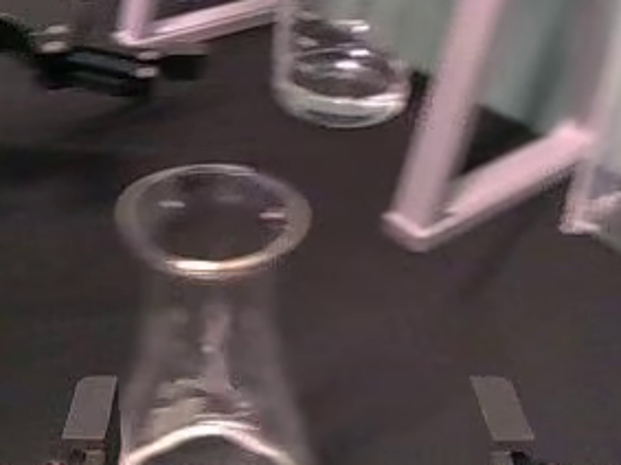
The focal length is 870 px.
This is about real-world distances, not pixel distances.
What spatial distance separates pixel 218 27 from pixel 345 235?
26.8 centimetres

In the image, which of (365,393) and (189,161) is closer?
(365,393)

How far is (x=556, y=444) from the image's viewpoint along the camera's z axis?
35.7 centimetres

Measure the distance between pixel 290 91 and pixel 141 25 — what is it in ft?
0.44

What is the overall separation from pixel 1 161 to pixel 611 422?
0.34 metres

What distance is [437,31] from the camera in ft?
1.99

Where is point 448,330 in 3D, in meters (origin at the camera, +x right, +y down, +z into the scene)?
(0.062, 0.043, 0.406)

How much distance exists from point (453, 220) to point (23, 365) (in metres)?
0.22

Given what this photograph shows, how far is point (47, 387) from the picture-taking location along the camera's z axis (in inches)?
14.10

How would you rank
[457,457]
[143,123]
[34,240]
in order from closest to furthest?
[457,457], [34,240], [143,123]

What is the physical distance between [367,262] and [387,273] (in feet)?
0.04

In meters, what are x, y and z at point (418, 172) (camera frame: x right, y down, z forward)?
(0.054, -0.031, 0.442)

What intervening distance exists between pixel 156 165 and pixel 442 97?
0.568 feet

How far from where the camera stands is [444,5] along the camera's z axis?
59.6 cm

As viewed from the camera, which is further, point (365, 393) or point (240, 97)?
point (240, 97)

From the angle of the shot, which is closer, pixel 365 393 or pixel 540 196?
pixel 365 393

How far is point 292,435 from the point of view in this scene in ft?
1.15

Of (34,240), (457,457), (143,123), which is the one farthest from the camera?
(143,123)

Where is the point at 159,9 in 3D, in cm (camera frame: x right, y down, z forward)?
(-12.1, -17.7, 66.7)

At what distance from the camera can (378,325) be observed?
1.324ft

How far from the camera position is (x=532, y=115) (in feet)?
1.87

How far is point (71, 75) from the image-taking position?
0.38m

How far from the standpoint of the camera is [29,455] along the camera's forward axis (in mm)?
331
